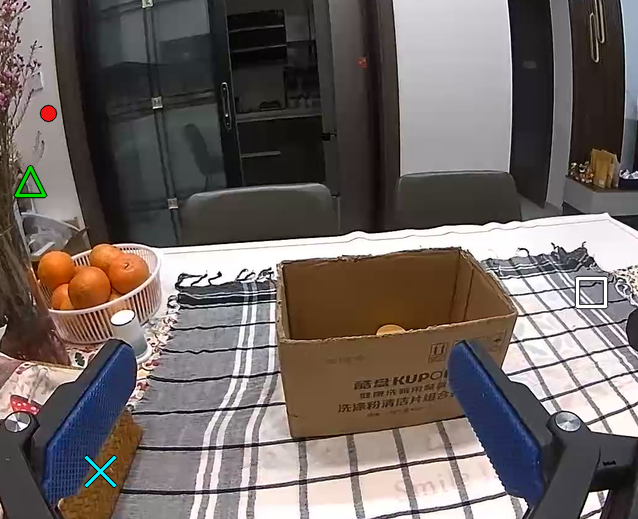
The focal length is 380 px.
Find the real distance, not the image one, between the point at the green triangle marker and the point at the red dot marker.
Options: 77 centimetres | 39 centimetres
39 centimetres

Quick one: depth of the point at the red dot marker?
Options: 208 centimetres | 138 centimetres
138 centimetres

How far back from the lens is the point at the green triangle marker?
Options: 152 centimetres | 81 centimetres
152 centimetres

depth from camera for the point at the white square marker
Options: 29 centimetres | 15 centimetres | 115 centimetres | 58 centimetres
58 centimetres

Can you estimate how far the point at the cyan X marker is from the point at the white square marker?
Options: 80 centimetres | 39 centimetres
80 centimetres

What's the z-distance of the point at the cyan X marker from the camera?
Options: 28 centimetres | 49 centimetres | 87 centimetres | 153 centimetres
28 centimetres

